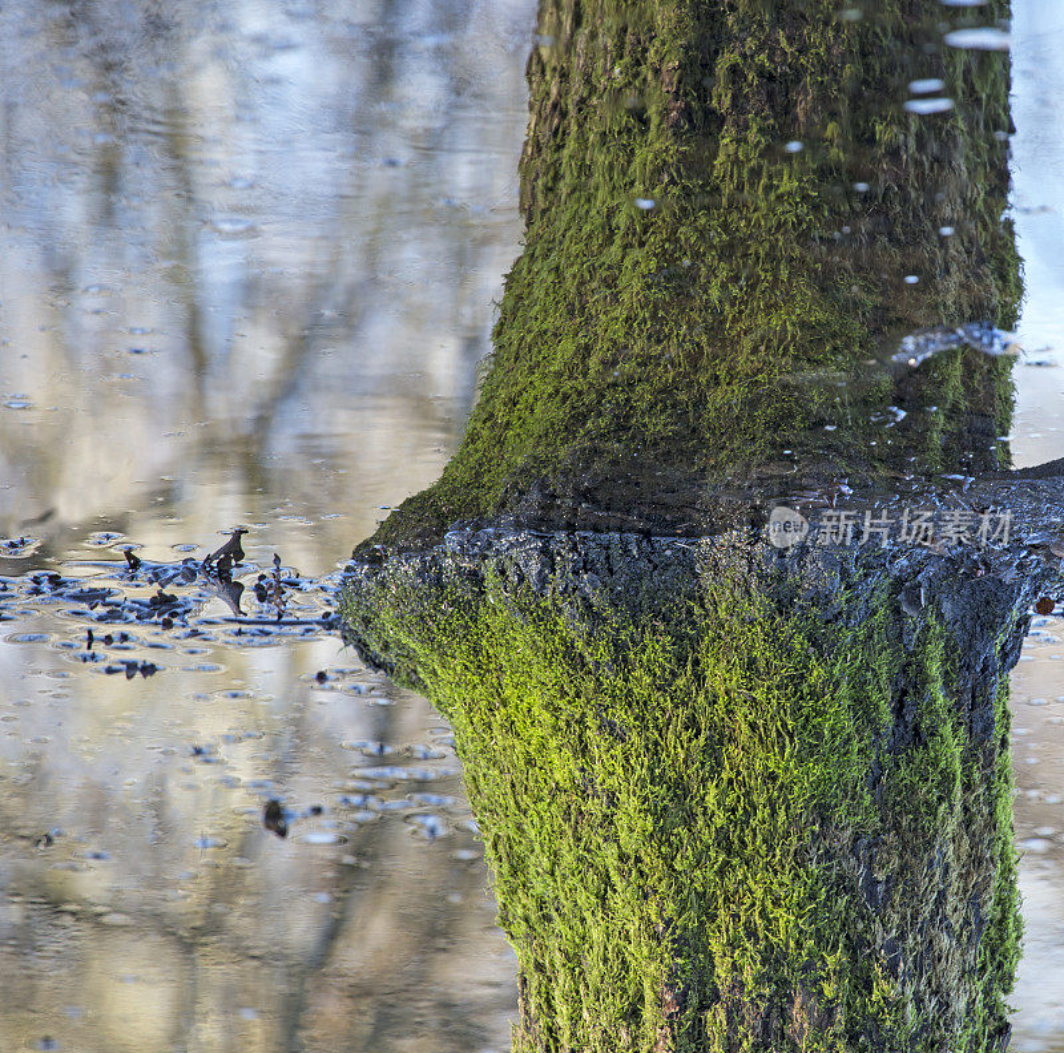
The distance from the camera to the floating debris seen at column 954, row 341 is 835 millimetres.
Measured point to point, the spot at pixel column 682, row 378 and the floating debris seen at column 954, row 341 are 176 millimetres apart.
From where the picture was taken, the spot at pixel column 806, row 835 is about 789 millimetres away.
